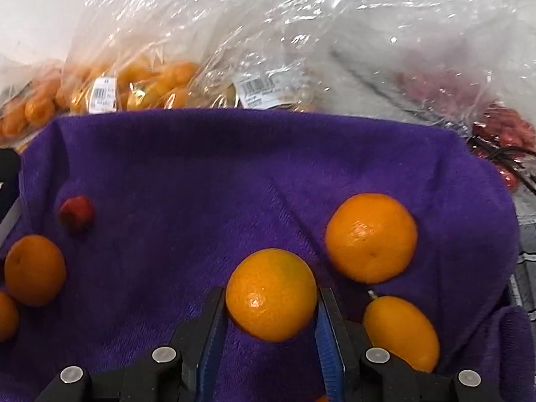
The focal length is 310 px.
Prompt: If a person has spotted the orange located at x=271, y=294, is looking rightward in the picture the right advice for finding the small red fruit located at x=77, y=214?
Response: no

Prompt: If a ripple spread out evenly in all directions from the camera, which object would it pass first, the orange located at x=271, y=294 or the small red fruit located at x=77, y=214?
Response: the orange

Prompt: In a copy of this image mirrored left-to-right, is the orange located at x=271, y=294 to the right or left of the small red fruit located at x=77, y=214?
Response: left

